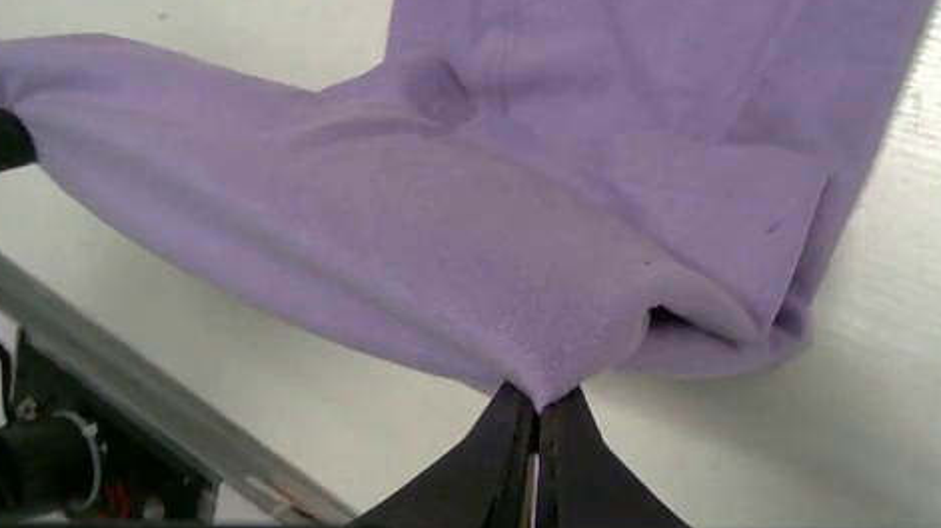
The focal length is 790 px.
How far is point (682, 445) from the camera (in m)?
0.324
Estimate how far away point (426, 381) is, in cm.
38.8
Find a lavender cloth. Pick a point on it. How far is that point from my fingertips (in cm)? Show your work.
Where the fingertips would meet: pixel (544, 393), depth: about 14.9 cm
Lavender cloth: pixel (598, 165), depth: about 31.9 cm
Ahead = object depth - fingertip depth = 31.9 - 14.9 = 17.0 cm
Right of the fingertips: about 1.5 cm
Down from the fingertips: about -7.4 cm
Total distance = sqrt(ahead^2 + right^2 + down^2) = sqrt(17.0^2 + 1.5^2 + (-7.4)^2) = 18.6 cm
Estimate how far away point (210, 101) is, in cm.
21.5
